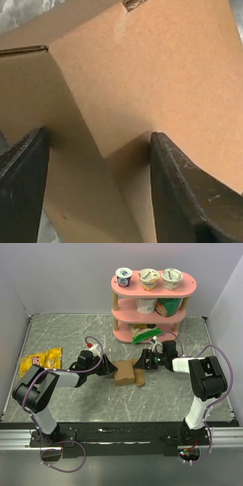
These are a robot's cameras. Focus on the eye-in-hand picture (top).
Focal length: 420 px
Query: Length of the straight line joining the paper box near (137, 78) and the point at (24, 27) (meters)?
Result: 0.056 meters
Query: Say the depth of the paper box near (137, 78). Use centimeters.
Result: 14.6 centimeters
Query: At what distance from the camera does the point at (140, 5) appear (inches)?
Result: 5.8 inches
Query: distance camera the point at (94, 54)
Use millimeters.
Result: 132 millimeters
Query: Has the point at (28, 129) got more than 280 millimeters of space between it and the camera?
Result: nope
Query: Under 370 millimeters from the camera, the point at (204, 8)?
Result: yep
